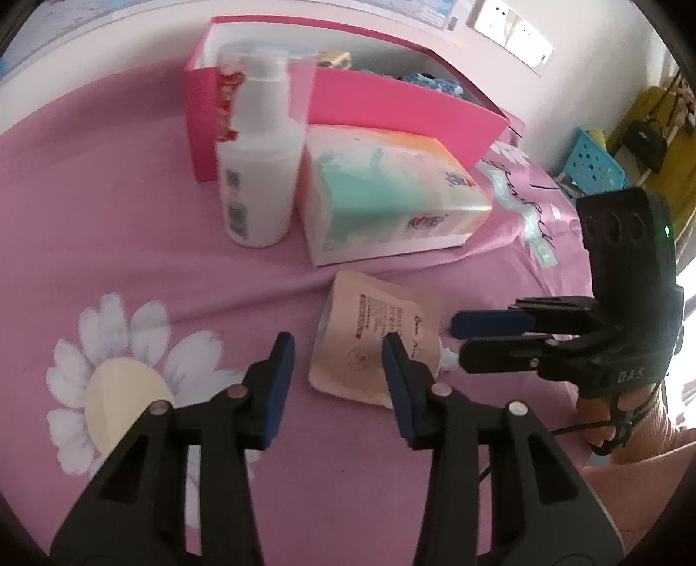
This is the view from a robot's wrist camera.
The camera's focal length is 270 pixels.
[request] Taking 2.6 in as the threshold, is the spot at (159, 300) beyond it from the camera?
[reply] yes
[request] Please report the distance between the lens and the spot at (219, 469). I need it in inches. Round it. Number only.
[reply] 2
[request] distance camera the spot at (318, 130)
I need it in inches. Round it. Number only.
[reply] 6
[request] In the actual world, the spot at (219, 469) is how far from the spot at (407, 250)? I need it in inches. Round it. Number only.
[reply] 6
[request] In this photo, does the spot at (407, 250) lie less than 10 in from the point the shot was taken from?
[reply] yes
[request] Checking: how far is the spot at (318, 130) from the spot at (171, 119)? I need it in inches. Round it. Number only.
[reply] 8
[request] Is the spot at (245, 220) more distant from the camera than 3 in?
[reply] yes
